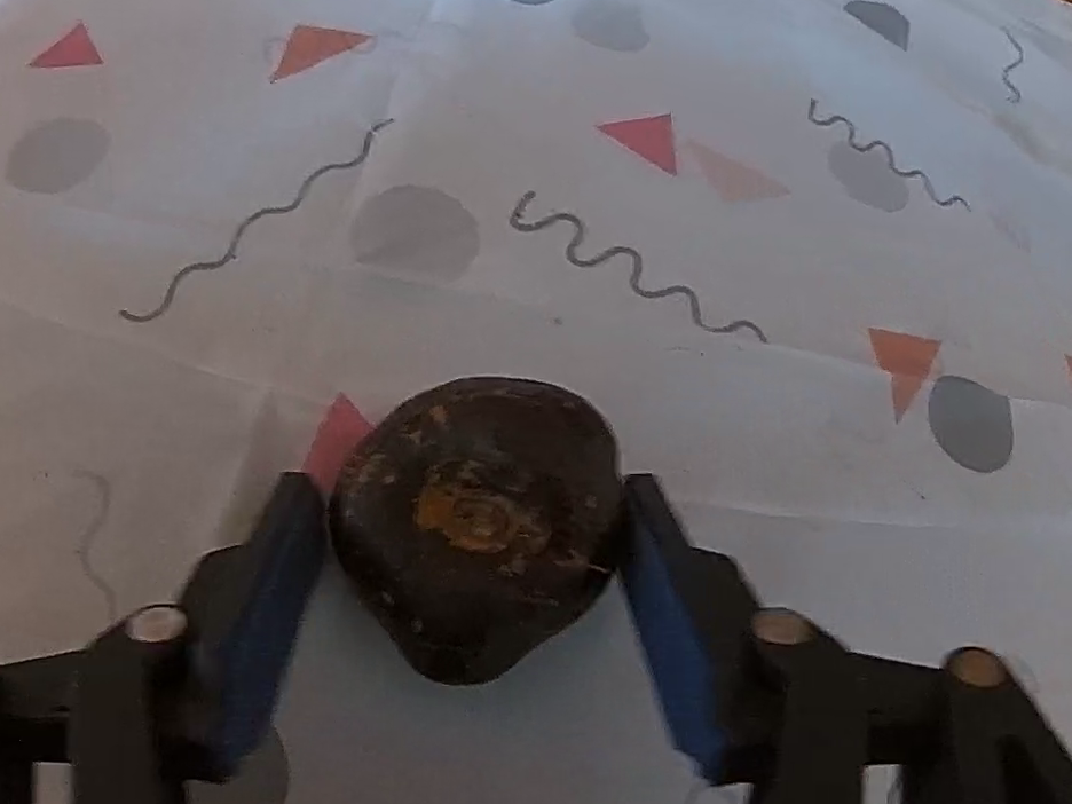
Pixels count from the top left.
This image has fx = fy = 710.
Q1. What's the actual width across the dark fruit at [478, 512]?
A1. Around 4.8 cm.

Q2. which one is more distant the dark fruit at [478, 512] or the cloth
A2. The cloth.

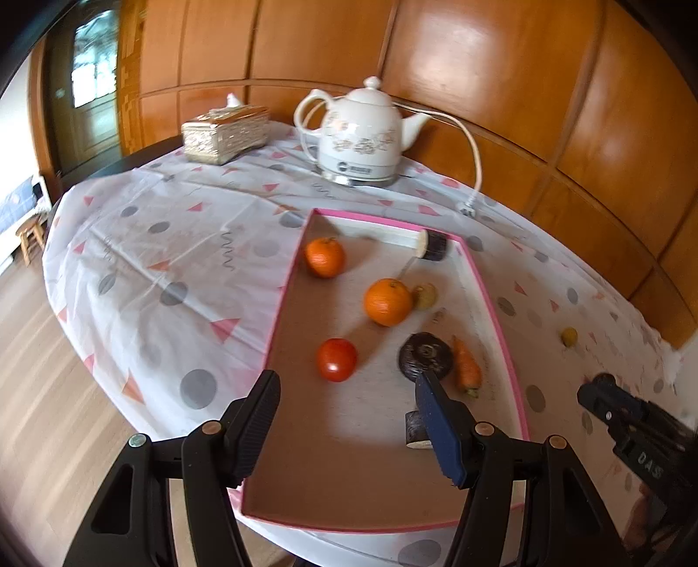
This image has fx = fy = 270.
Q3. which one is more distant the pink-rimmed tray or the tomato
A3. The tomato.

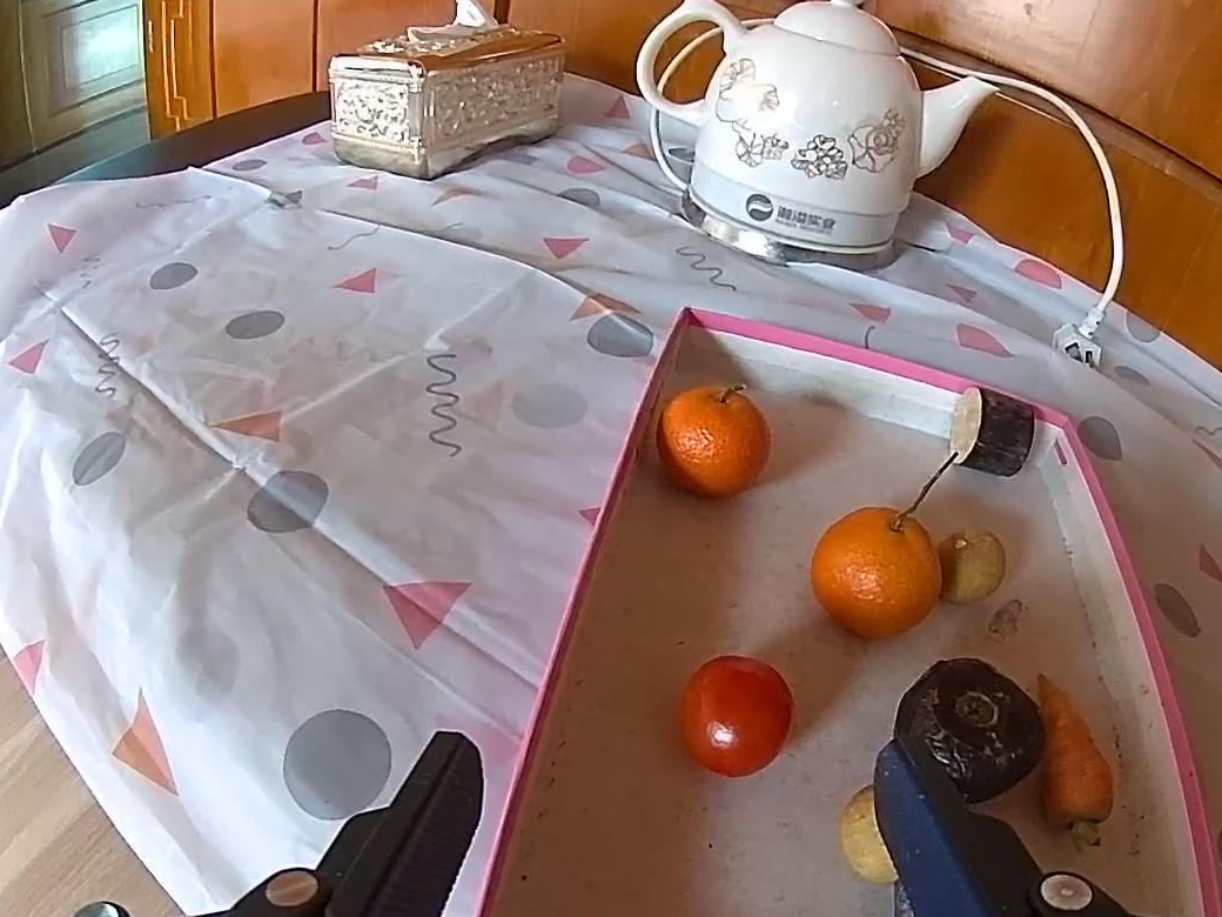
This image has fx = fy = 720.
Q4. which one is more distant the carrot or the silver tissue box
A4. The silver tissue box.

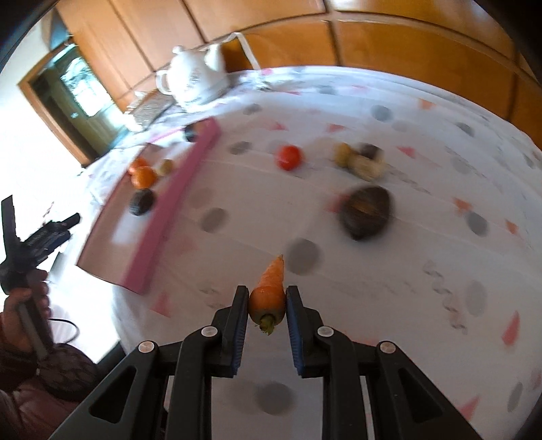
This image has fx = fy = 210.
Q5. which one is more distant the red tomato at [288, 158] or the white electric kettle
A5. The white electric kettle.

